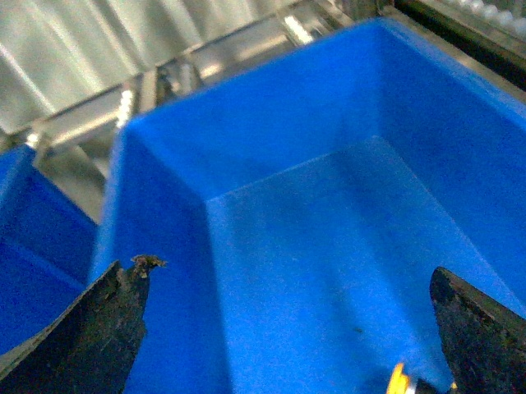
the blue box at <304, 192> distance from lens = 18 inches
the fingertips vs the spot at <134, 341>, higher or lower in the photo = higher
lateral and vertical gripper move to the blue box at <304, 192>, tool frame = 2 inches right / 6 inches down
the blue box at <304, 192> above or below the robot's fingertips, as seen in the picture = above
